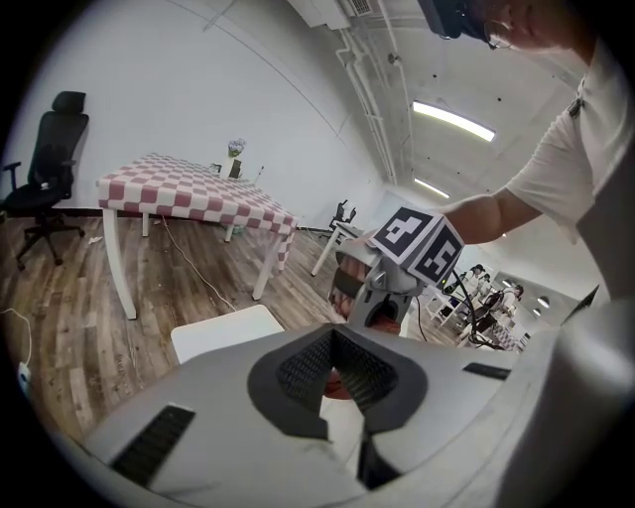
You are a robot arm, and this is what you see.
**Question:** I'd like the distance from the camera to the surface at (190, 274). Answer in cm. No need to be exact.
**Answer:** 94

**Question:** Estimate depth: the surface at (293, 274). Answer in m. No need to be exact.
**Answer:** 1.68

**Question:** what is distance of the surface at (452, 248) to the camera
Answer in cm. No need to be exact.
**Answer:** 13

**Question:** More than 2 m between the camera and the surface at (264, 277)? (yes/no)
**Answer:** no

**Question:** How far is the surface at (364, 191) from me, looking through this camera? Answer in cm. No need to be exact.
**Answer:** 425

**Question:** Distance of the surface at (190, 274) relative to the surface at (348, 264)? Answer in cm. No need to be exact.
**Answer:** 134

